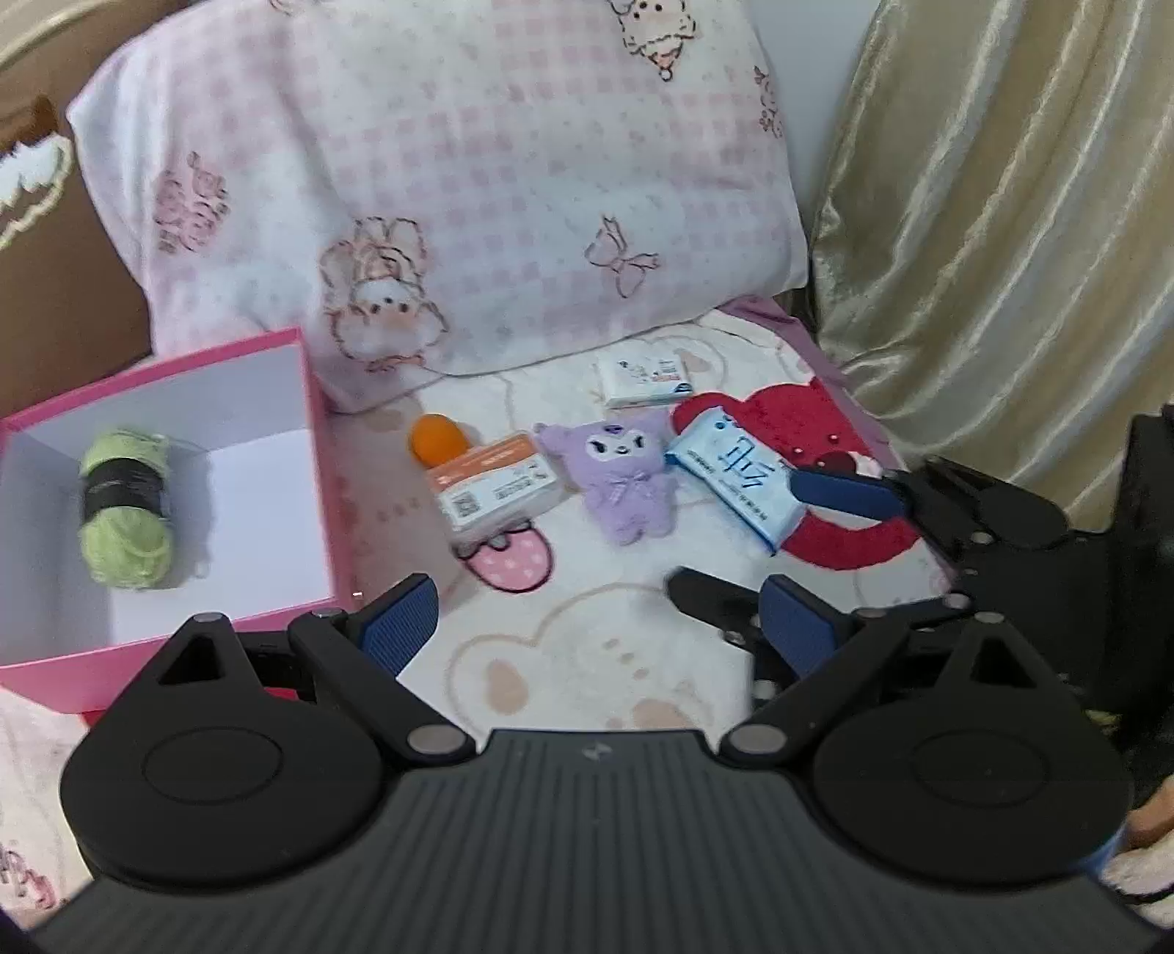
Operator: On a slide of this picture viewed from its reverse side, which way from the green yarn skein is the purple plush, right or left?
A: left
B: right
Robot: A
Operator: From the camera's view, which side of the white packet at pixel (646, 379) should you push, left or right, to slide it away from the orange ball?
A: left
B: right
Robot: A
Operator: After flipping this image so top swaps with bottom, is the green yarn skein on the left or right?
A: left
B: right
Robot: A
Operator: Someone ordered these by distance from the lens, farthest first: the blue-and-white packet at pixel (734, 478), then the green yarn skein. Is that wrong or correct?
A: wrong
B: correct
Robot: B
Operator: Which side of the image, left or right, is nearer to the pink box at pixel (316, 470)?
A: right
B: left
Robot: B
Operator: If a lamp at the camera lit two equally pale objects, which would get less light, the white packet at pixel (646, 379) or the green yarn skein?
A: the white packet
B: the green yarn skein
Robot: A
